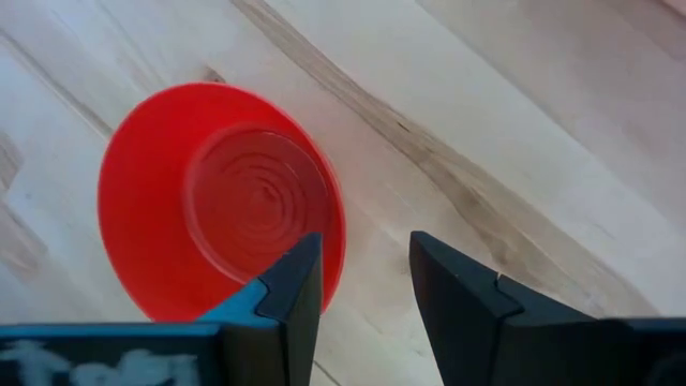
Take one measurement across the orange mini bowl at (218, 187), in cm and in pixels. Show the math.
Real size ≈ 11.3 cm
Opposite edges: (99, 210), (339, 189)
Size in the image = √((339 − 99)² + (210 − 189)²) = 241 px
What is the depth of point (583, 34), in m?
0.142
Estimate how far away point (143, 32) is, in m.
0.196
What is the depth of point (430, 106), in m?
0.162
